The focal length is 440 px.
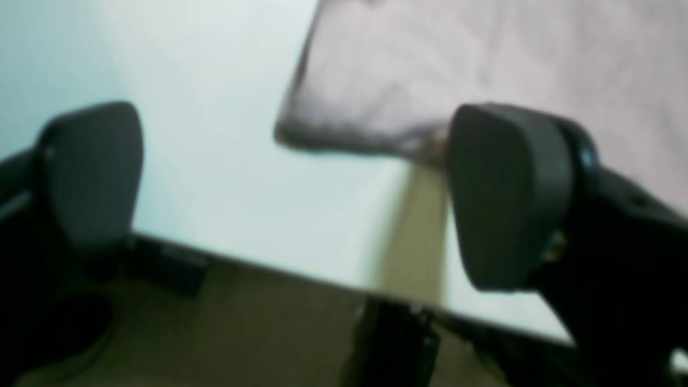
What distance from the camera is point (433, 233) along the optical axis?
0.423 feet

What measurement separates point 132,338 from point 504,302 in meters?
0.834

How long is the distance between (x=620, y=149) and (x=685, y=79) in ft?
0.097

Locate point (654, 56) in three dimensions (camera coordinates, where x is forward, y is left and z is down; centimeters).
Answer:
(13.7, -9.1, -4.1)

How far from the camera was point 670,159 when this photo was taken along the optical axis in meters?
0.144

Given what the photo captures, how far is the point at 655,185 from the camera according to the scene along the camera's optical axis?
0.470 ft

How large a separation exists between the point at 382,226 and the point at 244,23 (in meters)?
0.067

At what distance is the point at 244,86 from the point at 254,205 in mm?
32

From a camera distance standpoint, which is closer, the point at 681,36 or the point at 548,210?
the point at 548,210

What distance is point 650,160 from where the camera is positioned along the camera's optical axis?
142mm

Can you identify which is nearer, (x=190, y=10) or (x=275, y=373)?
(x=190, y=10)

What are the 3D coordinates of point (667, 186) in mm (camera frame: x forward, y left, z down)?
(144, -98, -3)

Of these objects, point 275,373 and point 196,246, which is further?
point 275,373

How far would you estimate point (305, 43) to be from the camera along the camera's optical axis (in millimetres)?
114

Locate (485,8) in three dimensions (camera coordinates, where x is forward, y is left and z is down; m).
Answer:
(0.123, -0.039, -0.052)

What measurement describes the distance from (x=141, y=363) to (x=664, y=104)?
89.6 cm

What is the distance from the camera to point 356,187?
4.86 inches

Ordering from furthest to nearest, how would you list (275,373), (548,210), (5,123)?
(275,373) > (5,123) > (548,210)

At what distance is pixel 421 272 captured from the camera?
0.427ft

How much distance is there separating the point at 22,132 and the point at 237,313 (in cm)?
80.0

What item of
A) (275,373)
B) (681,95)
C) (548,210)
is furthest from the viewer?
(275,373)

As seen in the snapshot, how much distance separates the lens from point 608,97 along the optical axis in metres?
0.135

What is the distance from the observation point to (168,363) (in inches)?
32.60
